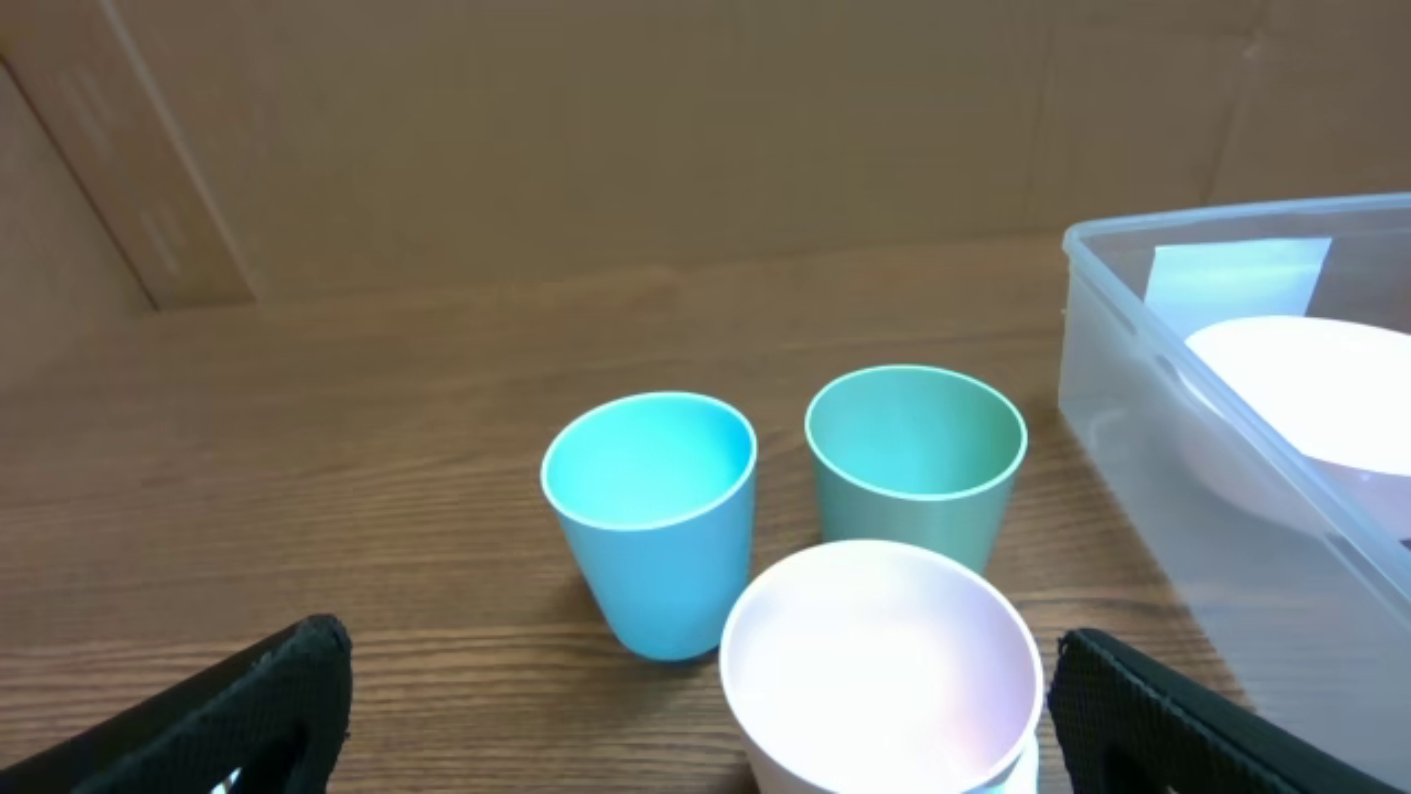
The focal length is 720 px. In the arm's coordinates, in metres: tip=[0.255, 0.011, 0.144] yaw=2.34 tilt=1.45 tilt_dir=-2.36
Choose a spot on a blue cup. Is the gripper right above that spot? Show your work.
Blue cup: at (649, 462)
Spot straight below the gripper: below the image
Error right in the image: about -0.033 m
Error up in the image: about 0.167 m
Image right, in the arm's axes = (cos(yaw), sin(yaw)) = (cos(2.34), sin(2.34)) = (-0.696, 0.718)
Image up, in the arm's axes = (-sin(yaw), cos(yaw)) = (-0.718, -0.696)
Move = error right * image right + error up * image up = -0.033 * (-0.696, 0.718) + 0.167 * (-0.718, -0.696) = (-0.097, -0.140) m
Target = tip + move = (0.255, 0.011) + (-0.097, -0.140) = (0.158, -0.129) m
Distance to move = sqrt((-0.097)^2 + (-0.140)^2) = 0.170 m
Lined up (within 0.02 m)? 0.170 >= 0.02, so no
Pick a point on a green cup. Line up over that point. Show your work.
Green cup: at (918, 437)
Spot straight below the gripper: below the image
Error right in the image: about 0.077 m
Error up in the image: about 0.177 m
Image right, in the arm's axes = (cos(yaw), sin(yaw)) = (cos(2.34), sin(2.34)) = (-0.696, 0.718)
Image up, in the arm's axes = (-sin(yaw), cos(yaw)) = (-0.718, -0.696)
Move = error right * image right + error up * image up = 0.077 * (-0.696, 0.718) + 0.177 * (-0.718, -0.696) = (-0.181, -0.068) m
Target = tip + move = (0.255, 0.011) + (-0.181, -0.068) = (0.074, -0.057) m
Distance to move = sqrt((-0.181)^2 + (-0.068)^2) = 0.193 m
Lined up already (within 0.02 m)? 0.193 >= 0.02, so no
